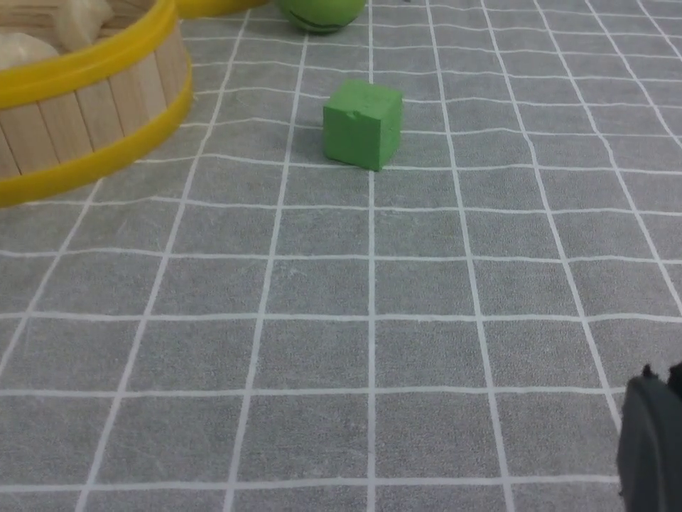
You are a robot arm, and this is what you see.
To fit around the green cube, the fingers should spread 5 centimetres.
